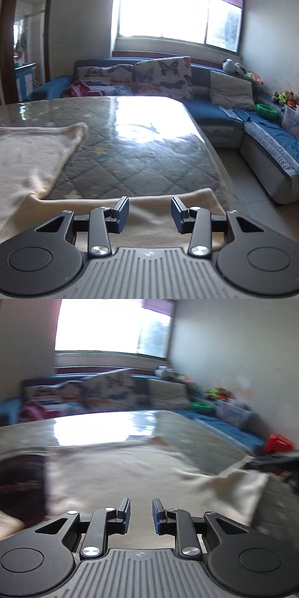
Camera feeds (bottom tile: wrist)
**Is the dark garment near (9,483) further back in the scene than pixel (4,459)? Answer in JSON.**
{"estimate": false}

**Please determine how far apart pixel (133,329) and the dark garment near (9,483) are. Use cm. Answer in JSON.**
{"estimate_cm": 302.8}

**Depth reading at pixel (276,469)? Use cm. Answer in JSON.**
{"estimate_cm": 24.8}

